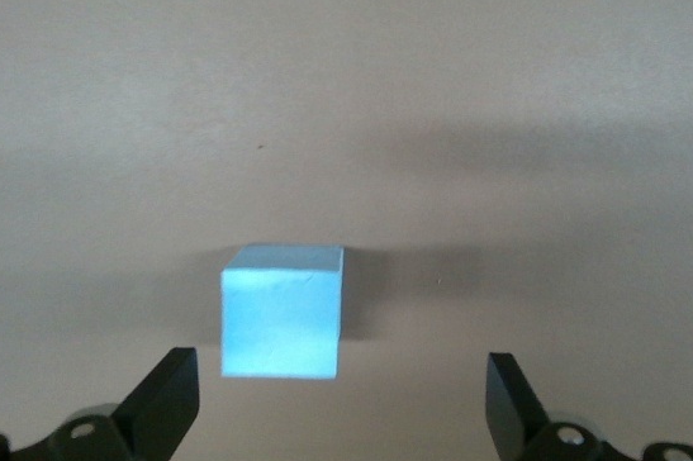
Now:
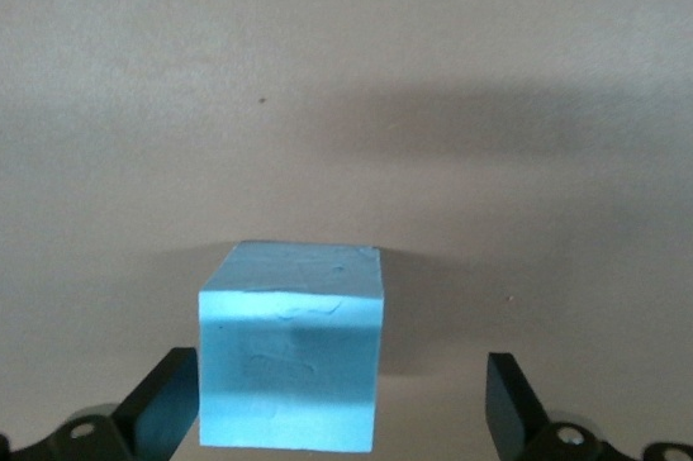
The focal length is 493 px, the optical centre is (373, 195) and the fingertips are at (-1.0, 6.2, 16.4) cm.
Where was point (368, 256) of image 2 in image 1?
[335, 251]
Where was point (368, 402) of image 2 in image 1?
[332, 341]
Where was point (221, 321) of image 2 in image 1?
[236, 289]
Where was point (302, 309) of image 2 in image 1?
[289, 280]
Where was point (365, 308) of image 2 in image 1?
[329, 277]
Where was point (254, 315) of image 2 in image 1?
[258, 285]
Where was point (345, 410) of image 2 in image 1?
[317, 348]
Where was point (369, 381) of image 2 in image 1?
[333, 327]
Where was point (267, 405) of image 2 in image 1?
[267, 345]
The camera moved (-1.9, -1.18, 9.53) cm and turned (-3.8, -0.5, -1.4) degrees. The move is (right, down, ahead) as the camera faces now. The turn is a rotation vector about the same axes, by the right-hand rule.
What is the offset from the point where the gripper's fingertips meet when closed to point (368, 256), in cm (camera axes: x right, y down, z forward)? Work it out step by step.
Match in image 1: (335, 251)
Lens distortion: small
Corrected for the turn = (335, 251) rotated by (3.8, 0.5, 1.4) degrees = (339, 217)
Shift in y = 217 − 256 = -39 px
Pixels from centre = 217 − 195 = 22 px
Depth = (focal length × move down − pixels from centre × move ahead) / shift = (493 × (-1.18) − 22 × 9.53) / (-39) = (-581.74 − 209.66) / (-39) = -791.4 / (-39) = 20.3 cm
Right of the camera = (x − centre x) × depth / focal length = (368 − 373) × 20.3 / 493 = -0.2 cm
Down from the camera = (y − centre y) × depth / focal length = (256 − 195) × 20.3 / 493 = 2.5 cm
From the fingertips = (right, down, depth) − fingertips = (-0.2, 2.5, 20.3) − (-1.0, 6.2, 16.4) = (0.8, -3.7, 3.9) cm
Is that point where the fingertips would close? no
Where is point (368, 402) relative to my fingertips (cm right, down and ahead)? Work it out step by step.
Match in image 1: (332, 341)
Lens distortion: small
Corrected for the turn = (332, 341) rotated by (3.8, 0.5, 1.4) degrees = (334, 305)
Shift in y = 305 − 402 = -97 px
Pixels from centre = 305 − 195 = 110 px
Depth = (focal length × move down − pixels from centre × move ahead) / shift = (493 × (-1.18) − 110 × 9.53) / (-97) = (-581.74 − 1048.3) / (-97) = -1630.04 / (-97) = 16.8 cm
Right of the camera = (x − centre x) × depth / focal length = (368 − 373) × 16.8 / 493 = -0.2 cm
Down from the camera = (y − centre y) × depth / focal length = (402 − 195) × 16.8 / 493 = 7.1 cm
From the fingertips = (right, down, depth) − fingertips = (-0.2, 7.1, 16.8) − (-1.0, 6.2, 16.4) = (0.8, 0.9, 0.4) cm
Is that point where the fingertips would close? yes
